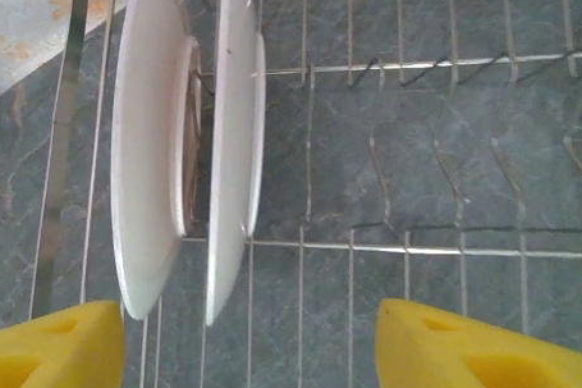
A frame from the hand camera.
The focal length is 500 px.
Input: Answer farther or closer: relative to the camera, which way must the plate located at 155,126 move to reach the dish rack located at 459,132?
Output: Farther
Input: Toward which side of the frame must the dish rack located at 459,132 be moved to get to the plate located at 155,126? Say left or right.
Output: Left
